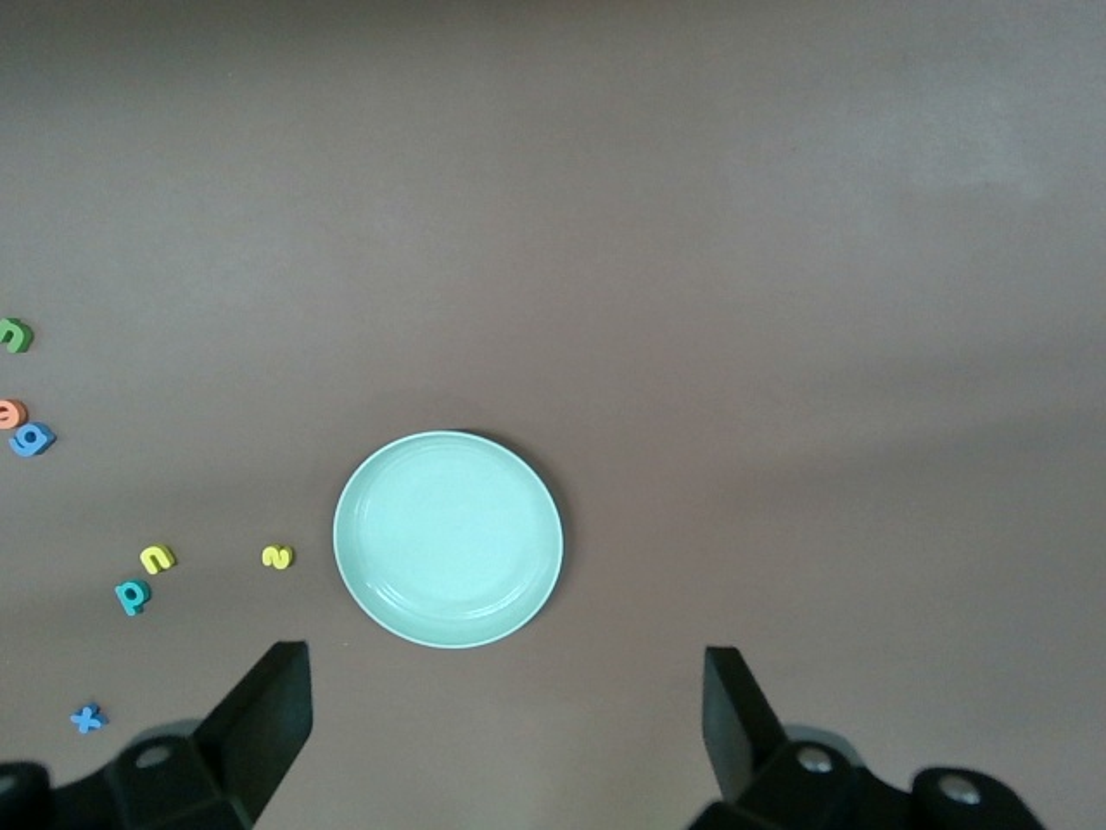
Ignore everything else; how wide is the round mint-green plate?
The width of the round mint-green plate is 19.8 cm.
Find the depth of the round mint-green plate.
The round mint-green plate appears at a camera distance of 59.1 cm.
